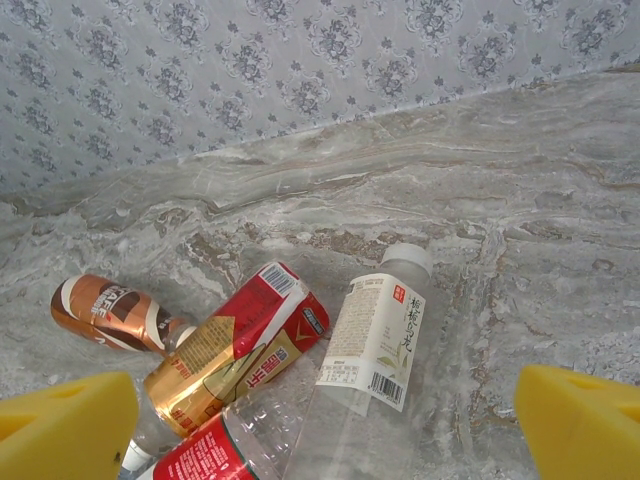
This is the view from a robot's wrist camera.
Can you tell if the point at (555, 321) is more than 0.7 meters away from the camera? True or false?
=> false
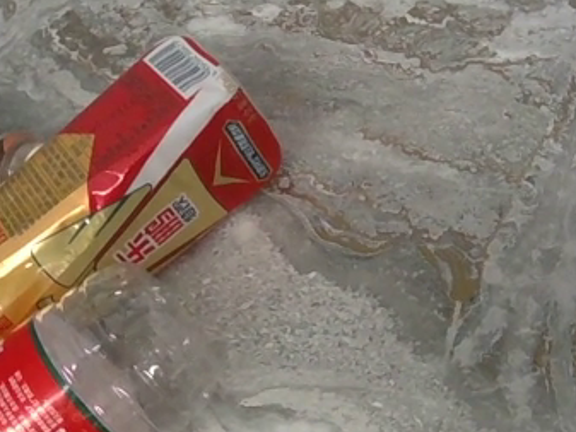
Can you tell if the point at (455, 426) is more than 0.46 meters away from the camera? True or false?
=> false
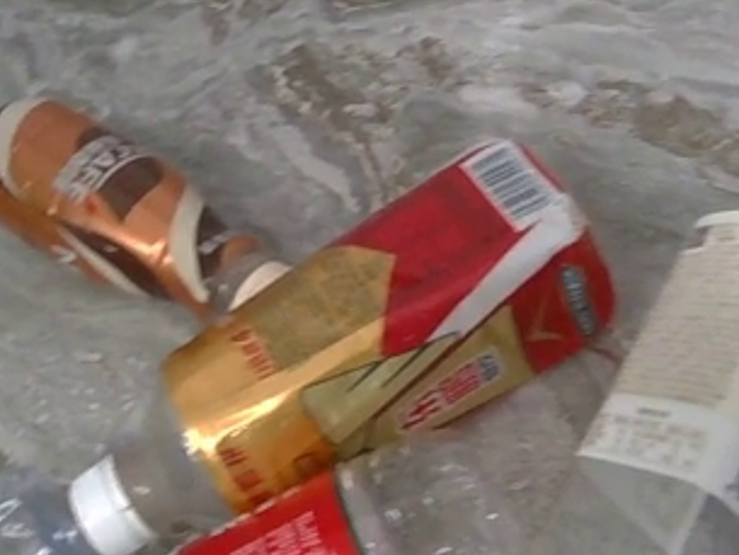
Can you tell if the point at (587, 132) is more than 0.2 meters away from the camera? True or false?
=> true
